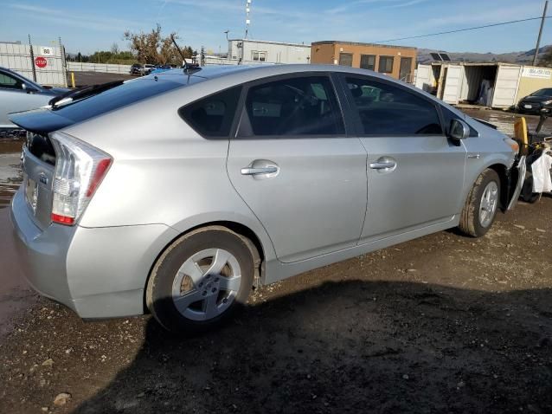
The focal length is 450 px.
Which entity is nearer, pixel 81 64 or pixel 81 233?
pixel 81 233

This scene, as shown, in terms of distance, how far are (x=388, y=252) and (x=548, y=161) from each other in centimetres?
300

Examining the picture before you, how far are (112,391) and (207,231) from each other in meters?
0.99

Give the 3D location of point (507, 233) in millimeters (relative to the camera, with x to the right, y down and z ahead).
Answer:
(2575, 294, 5035)

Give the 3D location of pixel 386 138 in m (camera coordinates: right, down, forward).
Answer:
(0.85, -0.53, 3.49)

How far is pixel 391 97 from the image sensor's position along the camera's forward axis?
3.68 meters

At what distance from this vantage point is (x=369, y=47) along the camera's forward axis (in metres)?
36.0

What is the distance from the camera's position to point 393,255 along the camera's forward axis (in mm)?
4324

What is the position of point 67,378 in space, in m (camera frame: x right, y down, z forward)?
(-1.15, 0.94, 2.50)

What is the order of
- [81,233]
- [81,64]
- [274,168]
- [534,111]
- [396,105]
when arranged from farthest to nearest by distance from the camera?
[81,64]
[534,111]
[396,105]
[274,168]
[81,233]

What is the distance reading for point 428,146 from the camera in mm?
3775

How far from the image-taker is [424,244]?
15.1 feet

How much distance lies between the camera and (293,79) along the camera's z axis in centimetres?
313

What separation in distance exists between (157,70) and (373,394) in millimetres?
3080

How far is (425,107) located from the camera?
389cm

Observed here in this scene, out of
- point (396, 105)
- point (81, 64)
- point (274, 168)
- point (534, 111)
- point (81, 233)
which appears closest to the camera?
point (81, 233)

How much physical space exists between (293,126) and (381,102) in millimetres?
940

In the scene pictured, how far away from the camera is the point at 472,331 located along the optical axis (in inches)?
120

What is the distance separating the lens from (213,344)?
283 centimetres

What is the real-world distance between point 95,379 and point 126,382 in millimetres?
176

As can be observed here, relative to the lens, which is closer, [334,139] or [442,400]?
[442,400]

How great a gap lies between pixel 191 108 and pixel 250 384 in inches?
63.2

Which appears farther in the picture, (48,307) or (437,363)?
(48,307)
